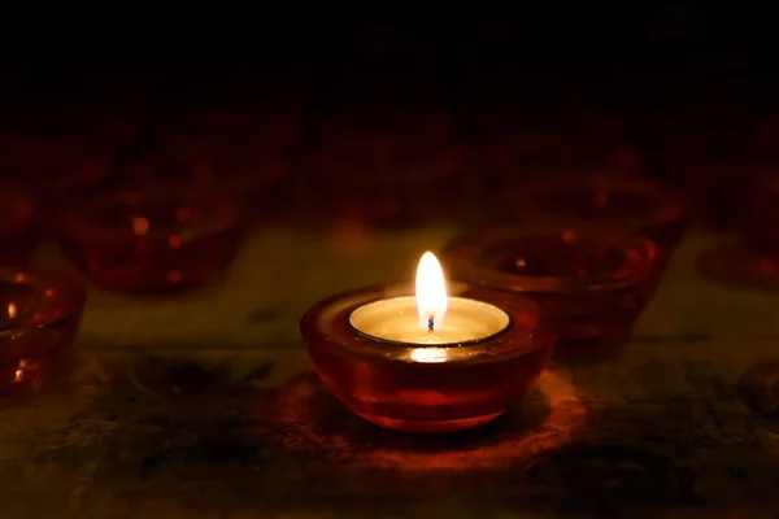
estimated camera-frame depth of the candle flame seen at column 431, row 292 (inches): 15.0
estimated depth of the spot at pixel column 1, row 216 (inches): 18.3
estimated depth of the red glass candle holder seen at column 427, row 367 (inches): 13.3
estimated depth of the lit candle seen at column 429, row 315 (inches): 14.9
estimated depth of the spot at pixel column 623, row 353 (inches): 16.1
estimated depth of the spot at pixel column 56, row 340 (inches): 14.8
